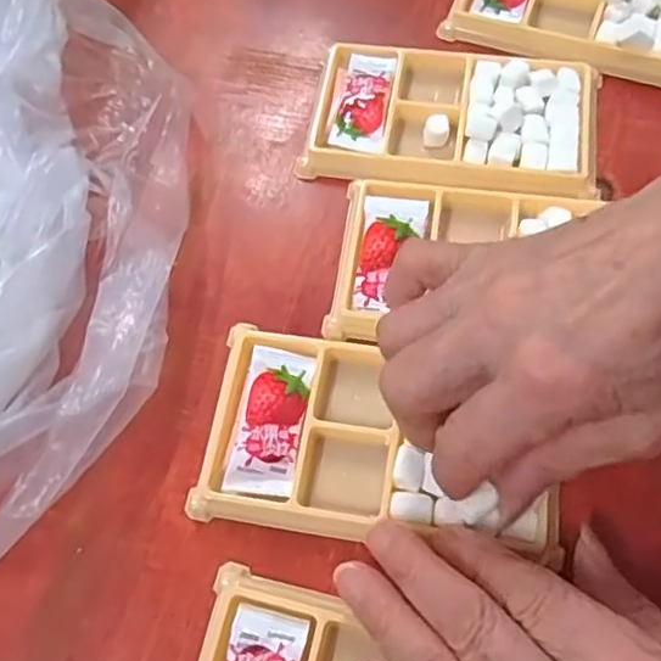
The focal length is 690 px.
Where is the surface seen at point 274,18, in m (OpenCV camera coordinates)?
(-0.031, -0.170, 0.373)

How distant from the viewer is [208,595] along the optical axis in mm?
261

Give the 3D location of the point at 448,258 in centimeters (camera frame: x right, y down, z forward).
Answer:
(4.0, -2.5, 23.5)

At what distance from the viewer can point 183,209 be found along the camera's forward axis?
1.003 ft

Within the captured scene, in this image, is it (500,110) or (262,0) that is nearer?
(500,110)

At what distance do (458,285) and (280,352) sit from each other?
0.290 feet

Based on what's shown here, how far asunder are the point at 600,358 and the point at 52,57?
26.7cm

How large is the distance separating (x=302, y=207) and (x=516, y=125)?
0.107 metres

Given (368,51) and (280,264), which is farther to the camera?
(368,51)

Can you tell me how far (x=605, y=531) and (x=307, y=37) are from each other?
27.8 centimetres

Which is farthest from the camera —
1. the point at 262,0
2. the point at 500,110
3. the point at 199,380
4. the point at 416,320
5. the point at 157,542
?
the point at 262,0

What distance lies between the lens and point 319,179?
329 mm

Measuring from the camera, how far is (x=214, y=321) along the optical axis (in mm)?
304

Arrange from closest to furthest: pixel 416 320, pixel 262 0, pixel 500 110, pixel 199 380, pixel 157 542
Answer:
1. pixel 416 320
2. pixel 157 542
3. pixel 199 380
4. pixel 500 110
5. pixel 262 0

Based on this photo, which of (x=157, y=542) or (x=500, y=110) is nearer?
(x=157, y=542)

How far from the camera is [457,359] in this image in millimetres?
209

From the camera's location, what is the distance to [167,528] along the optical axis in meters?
0.269

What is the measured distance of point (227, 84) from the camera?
14.09 inches

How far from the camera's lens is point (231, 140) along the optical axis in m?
0.339

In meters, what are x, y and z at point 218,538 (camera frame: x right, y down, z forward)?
(-0.043, 0.080, 0.268)

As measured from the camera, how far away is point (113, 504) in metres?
0.271

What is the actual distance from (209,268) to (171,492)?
10.0 centimetres

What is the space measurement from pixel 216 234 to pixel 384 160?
85 millimetres
